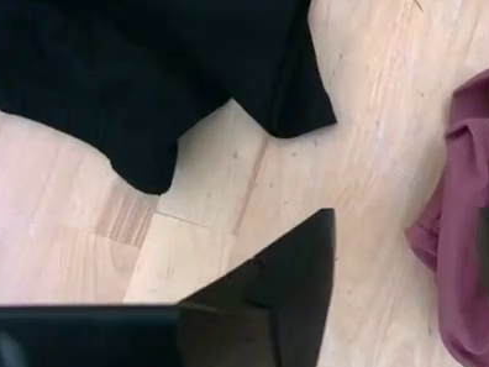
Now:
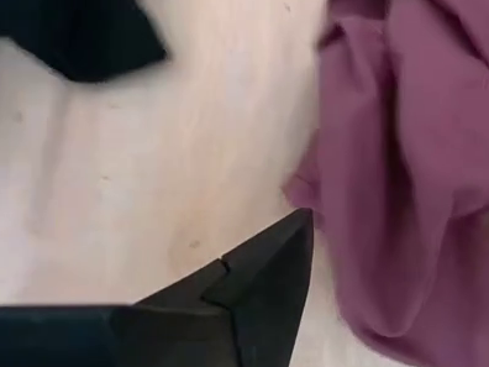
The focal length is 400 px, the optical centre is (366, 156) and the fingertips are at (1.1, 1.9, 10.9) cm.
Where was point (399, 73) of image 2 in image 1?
out of view
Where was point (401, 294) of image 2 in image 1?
out of view
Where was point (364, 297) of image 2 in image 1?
[460, 321]
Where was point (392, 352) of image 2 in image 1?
[472, 366]
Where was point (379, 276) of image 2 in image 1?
[473, 307]
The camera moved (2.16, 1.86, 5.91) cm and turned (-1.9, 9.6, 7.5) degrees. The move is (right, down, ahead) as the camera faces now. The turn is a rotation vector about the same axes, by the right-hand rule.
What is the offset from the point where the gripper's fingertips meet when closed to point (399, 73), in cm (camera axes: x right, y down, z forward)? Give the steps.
Match in image 1: out of view, so can't triangulate
Depth by eye ≈ 13.2 cm
Right of the camera = (x - centre x) · depth / focal length = (399 - 366) · 13.2 / 400 = 1.1 cm
Down from the camera = (y - centre y) · depth / focal length = (73 - 156) · 13.2 / 400 = -2.7 cm
Offset = (right, down, depth) - fingertips = (1.1, -2.7, 13.2) - (1.1, 1.9, 10.9) = (0.0, -4.6, 2.3) cm
Between the fingers? no
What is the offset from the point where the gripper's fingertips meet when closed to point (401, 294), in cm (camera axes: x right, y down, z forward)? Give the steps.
Match in image 1: out of view, so can't triangulate
Depth by eye ≈ 12.7 cm
Right of the camera = (x - centre x) · depth / focal length = (401 - 366) · 12.7 / 400 = 1.1 cm
Down from the camera = (y - centre y) · depth / focal length = (294 - 156) · 12.7 / 400 = 4.4 cm
Offset = (right, down, depth) - fingertips = (1.1, 4.4, 12.7) - (1.1, 1.9, 10.9) = (0.0, 2.5, 1.8) cm
Between the fingers? no
